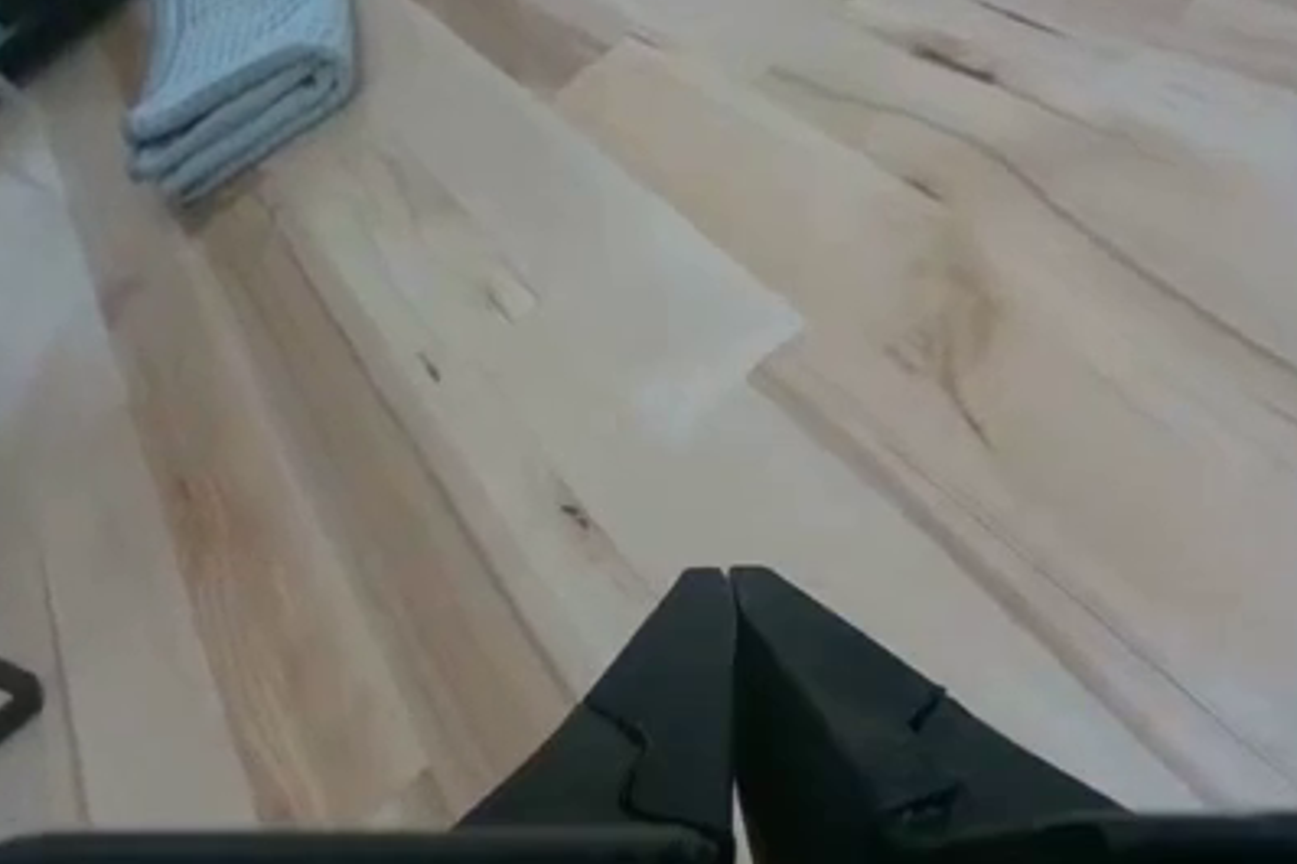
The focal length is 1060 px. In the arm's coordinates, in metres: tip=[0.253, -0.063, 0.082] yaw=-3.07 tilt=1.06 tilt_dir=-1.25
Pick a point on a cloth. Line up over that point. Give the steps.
Cloth: pixel (249, 76)
Spot straight below the gripper: (913, 855)
Offset right in the picture ~ -0.199 m
Offset up in the picture ~ 0.298 m
Picture right, in the arm's axes = (cos(yaw), sin(yaw)) = (cos(-3.07), sin(-3.07)) = (-0.997, -0.072)
Picture up, in the arm's axes = (-sin(yaw), cos(yaw)) = (0.072, -0.997)
Move = offset right * picture right + offset up * picture up = -0.199 * (-0.997, -0.072) + 0.298 * (0.072, -0.997) = (0.220, -0.283) m
Goal = tip + move = (0.253, -0.063) + (0.220, -0.283) = (0.473, -0.346) m
Length of the move = sqrt(0.220**2 + (-0.283)**2) = 0.358 m
Lined up before the move (within 0.02 m)? 0.358 >= 0.02, so no
